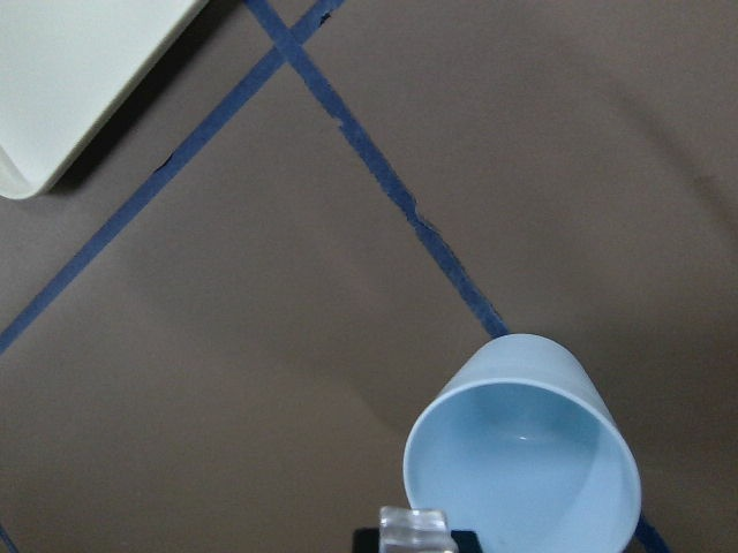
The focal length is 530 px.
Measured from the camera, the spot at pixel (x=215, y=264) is 29.2cm away.
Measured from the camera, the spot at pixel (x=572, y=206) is 23.2cm away.
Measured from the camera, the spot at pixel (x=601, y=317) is 23.7cm away.
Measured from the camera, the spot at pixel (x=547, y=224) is 23.6cm away.
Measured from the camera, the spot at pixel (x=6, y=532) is 39.1cm away.
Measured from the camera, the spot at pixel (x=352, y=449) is 28.9cm away.
